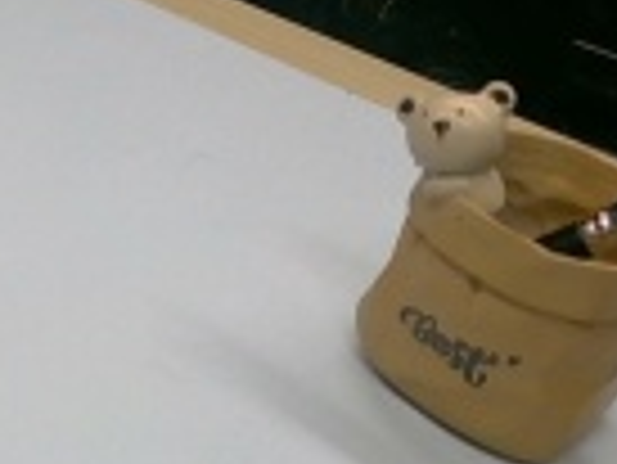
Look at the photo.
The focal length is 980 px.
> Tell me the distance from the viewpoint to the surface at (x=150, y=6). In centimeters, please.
approx. 58.7 cm
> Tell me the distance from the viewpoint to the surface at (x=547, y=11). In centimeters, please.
approx. 211.5 cm
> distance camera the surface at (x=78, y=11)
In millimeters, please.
approx. 563 mm
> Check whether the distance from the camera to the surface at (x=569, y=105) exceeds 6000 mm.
nope
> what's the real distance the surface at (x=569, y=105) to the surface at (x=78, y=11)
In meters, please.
approx. 1.793 m
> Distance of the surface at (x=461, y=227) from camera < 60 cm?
yep
